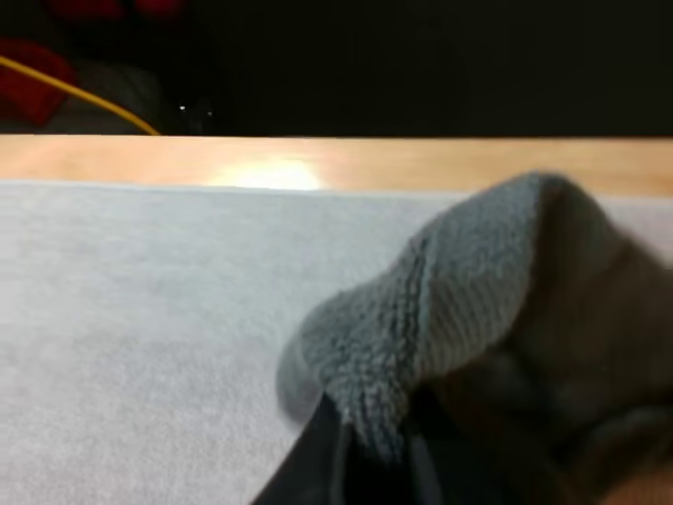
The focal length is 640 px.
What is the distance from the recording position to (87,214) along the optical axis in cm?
54.7

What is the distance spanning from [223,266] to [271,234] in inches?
1.75

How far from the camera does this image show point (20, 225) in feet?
1.826

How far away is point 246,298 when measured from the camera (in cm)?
47.0

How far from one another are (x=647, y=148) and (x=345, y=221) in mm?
221

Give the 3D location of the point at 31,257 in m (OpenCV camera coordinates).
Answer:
(-0.260, -0.004, 0.536)

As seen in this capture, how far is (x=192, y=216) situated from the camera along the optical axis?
1.705ft

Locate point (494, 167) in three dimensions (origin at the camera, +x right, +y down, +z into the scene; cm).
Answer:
(11.2, -7.0, 47.7)

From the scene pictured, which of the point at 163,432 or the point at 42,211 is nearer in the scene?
the point at 163,432

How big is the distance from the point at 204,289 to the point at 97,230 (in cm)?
12.2

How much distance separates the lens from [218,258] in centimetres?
49.3

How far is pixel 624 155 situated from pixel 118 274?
389mm

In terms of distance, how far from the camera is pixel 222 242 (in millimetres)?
500

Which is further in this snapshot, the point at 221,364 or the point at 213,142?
the point at 213,142

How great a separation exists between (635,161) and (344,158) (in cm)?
21.4

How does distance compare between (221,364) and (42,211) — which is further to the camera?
(42,211)

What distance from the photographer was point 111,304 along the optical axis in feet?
1.620

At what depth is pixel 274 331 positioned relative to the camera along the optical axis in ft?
1.480

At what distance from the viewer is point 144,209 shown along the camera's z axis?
1.756ft

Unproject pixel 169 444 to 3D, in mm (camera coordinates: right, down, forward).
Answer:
(-115, 121, 427)

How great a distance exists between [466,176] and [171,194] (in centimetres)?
24.3
